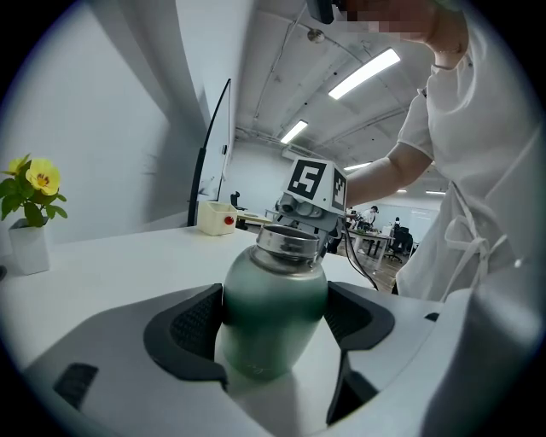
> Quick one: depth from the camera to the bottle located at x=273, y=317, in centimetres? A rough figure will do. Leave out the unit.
7
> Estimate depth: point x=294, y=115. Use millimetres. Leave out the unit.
2986
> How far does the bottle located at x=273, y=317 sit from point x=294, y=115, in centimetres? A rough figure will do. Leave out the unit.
418
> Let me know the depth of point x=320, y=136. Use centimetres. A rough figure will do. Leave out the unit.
375
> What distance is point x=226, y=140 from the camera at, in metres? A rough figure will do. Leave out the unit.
1.45
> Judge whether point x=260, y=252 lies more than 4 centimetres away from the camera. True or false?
True.
